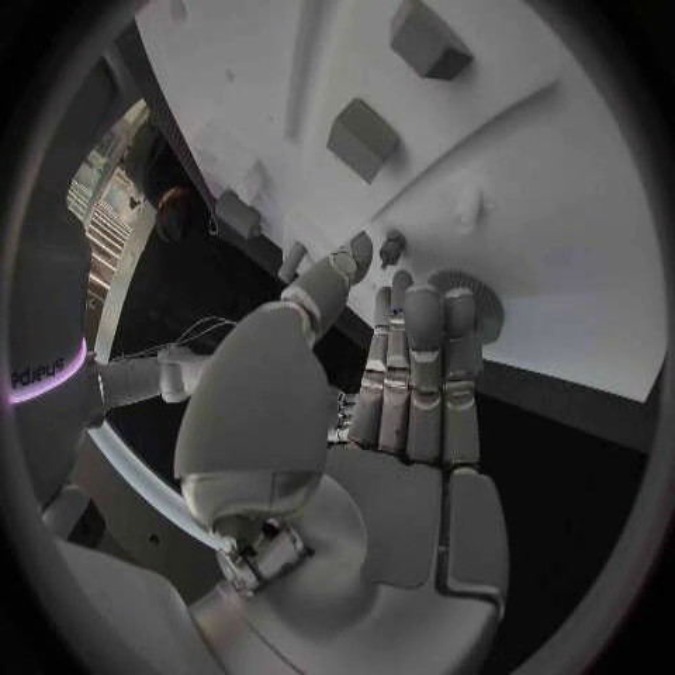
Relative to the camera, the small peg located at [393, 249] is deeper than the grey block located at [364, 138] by 0.061 metres.
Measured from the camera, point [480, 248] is 0.078 metres away.
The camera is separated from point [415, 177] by 0.067 metres.
